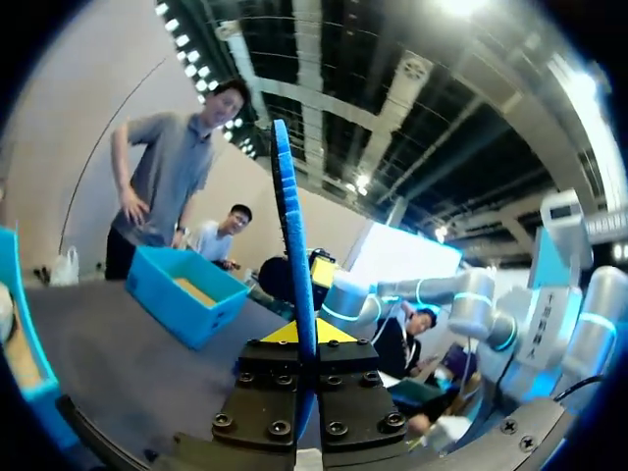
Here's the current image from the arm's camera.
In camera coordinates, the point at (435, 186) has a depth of 14.1 feet.
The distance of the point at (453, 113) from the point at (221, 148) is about 12.0 feet.
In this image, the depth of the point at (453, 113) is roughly 7.9 feet.
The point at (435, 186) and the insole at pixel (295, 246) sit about 17.5 feet from each other.
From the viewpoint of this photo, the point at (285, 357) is 0.2 feet away.
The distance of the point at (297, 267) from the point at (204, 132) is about 3.3 feet.
